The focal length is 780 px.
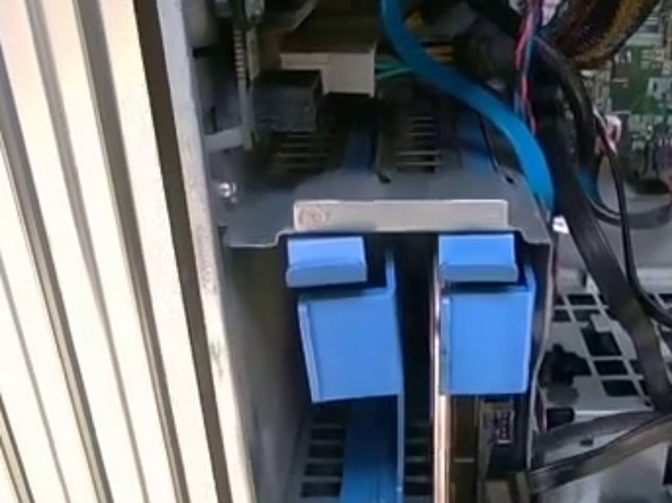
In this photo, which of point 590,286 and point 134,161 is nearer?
point 134,161

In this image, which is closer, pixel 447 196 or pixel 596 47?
pixel 447 196

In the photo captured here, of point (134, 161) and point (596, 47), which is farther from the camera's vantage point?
point (596, 47)

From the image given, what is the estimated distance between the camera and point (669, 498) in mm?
250

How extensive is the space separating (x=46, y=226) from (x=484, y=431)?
0.11 m

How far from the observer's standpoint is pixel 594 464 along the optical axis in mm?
185

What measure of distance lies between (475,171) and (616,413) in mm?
110

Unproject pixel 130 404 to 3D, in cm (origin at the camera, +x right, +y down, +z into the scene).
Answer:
(-4.2, 3.2, 16.6)

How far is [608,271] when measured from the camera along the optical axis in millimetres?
197

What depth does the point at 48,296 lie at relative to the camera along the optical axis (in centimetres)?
15.7

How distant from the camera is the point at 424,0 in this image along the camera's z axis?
22.2cm

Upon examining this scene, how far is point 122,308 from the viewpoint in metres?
0.15

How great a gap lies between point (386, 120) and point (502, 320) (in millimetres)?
76

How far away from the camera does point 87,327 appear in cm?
15.9

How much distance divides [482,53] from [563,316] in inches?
5.05

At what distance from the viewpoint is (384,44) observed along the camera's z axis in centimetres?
21.0

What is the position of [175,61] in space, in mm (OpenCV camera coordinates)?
(-26, -31, 135)

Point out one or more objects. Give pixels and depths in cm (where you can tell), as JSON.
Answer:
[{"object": "disk", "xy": [473, 429], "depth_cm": 18.6}, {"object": "grey drive cage", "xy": [422, 204], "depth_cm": 15.9}, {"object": "blue cable", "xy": [432, 67]}]
